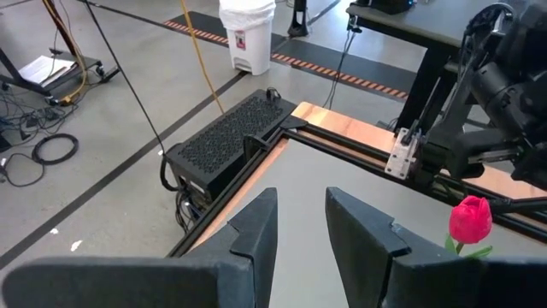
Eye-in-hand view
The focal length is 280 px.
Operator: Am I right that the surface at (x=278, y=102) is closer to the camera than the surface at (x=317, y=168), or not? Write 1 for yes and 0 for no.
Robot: 0
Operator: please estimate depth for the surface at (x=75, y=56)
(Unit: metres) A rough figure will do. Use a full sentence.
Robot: The camera depth at the surface at (x=75, y=56) is 2.3 m.
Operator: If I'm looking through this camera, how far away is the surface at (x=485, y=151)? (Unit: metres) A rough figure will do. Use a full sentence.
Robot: The distance between the lens and the surface at (x=485, y=151) is 0.3 m.
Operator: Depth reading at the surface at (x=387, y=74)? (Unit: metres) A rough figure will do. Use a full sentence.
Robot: The z-distance from the camera to the surface at (x=387, y=74) is 2.5 m.
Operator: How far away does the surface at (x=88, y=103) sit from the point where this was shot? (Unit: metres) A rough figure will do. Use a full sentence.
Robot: The distance from the camera to the surface at (x=88, y=103) comes out to 2.2 m.
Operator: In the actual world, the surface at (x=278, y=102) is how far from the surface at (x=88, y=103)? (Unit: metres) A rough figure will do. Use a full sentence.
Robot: From the surface at (x=278, y=102) to the surface at (x=88, y=103) it is 1.8 m.
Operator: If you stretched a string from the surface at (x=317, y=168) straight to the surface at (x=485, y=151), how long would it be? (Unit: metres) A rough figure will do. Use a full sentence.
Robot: The straight-line distance between the surface at (x=317, y=168) and the surface at (x=485, y=151) is 0.4 m.
